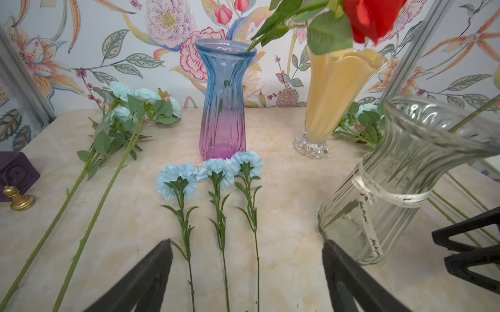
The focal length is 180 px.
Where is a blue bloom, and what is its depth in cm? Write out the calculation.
Location: (217, 165)
Edge pixels: (201, 165), (234, 177)
Apparent size = sqrt((234 - 201)**2 + (177 - 165)**2) = 35 px
Physical size ~ 6.6 cm
Depth = focal length * physical size / apparent size = 180 * 6.6 / 35 = 33.9 cm
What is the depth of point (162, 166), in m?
0.373
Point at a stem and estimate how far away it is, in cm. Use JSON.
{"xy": [139, 128], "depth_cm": 38.5}
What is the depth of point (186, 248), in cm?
24.3
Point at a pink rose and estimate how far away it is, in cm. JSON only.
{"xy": [191, 63], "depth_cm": 50.5}
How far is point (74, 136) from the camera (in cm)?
41.2
